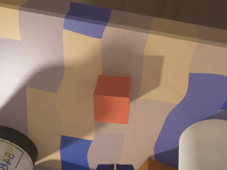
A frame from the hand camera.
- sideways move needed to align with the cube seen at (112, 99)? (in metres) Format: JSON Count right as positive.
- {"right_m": -0.002}
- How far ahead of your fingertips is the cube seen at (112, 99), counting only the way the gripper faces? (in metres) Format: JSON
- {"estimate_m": 0.060}
